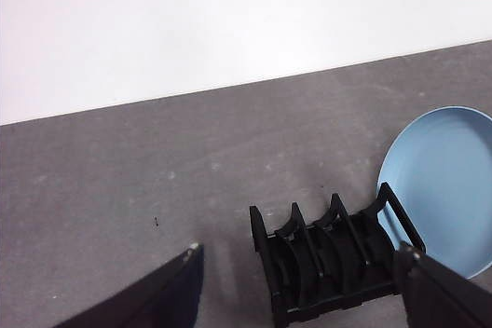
Would you say the light blue plate @ x=452, y=185 is less than 0.2 m from the gripper's fingertips? Nope.
